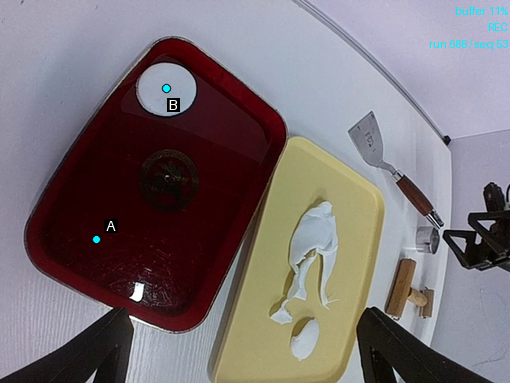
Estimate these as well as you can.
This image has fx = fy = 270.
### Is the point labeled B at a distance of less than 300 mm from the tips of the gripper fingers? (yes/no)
yes

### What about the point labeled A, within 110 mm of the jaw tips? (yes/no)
no

